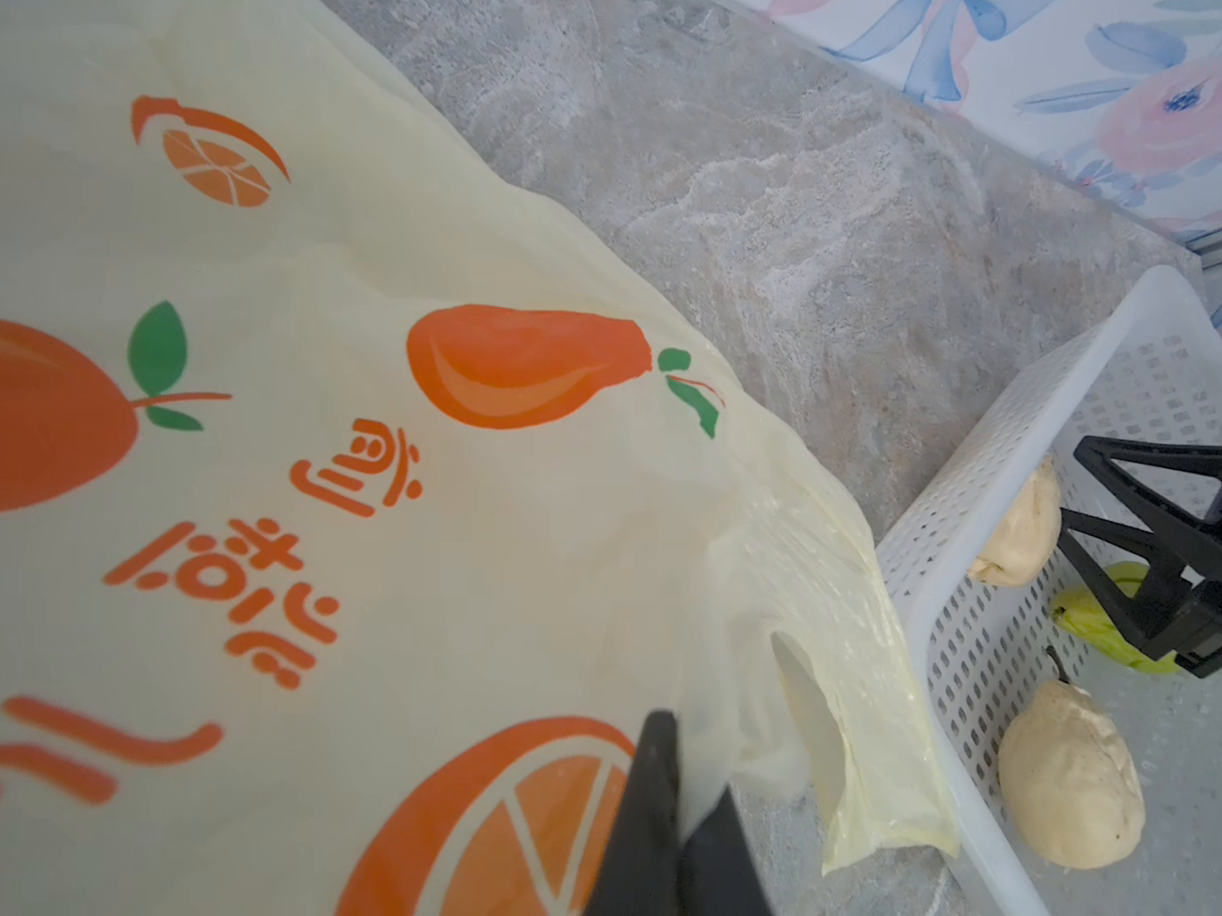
- If you cut the picture in two and binned the half with the pale lumpy ball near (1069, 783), which half, right or left, did you bin?
- Right.
- Does the pale lumpy ball appear somewhere other than right of the photo's centre?
- No.
- For someone looking through this camera's viewfinder, is the bag near (333, 500) on their right or left?
- Left.
